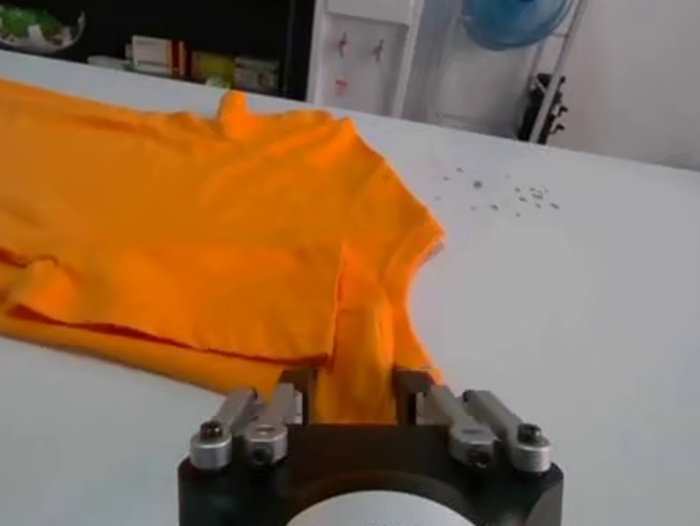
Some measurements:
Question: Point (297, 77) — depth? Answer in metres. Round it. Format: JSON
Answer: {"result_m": 1.68}

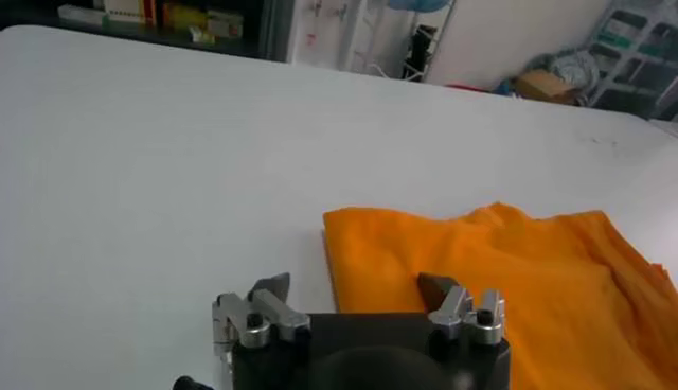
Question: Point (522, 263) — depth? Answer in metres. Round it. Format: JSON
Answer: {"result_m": 0.29}

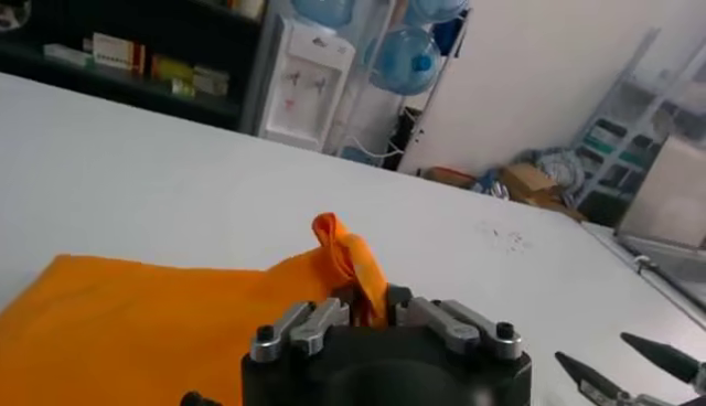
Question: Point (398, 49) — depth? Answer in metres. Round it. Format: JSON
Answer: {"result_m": 1.49}

